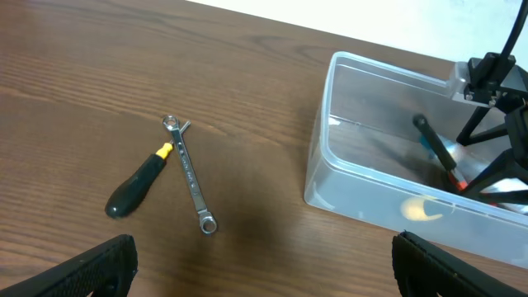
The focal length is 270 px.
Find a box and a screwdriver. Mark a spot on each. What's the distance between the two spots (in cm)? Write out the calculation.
Box: pixel (374, 173), depth: about 22.9 cm
Screwdriver: pixel (127, 197), depth: about 26.0 cm
Gap in the image plane: about 23.0 cm
Depth gap = 26.0 - 22.9 = 3.1 cm
Straight-line distance = sqrt(gap in the image plane^2 + depth gap^2) = sqrt(23.0^2 + 3.1^2) = 23.2 cm
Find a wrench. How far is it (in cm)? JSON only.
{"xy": [208, 223], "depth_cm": 27.4}
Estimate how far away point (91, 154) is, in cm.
29.9
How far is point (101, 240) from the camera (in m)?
0.245
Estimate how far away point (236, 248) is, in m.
0.263
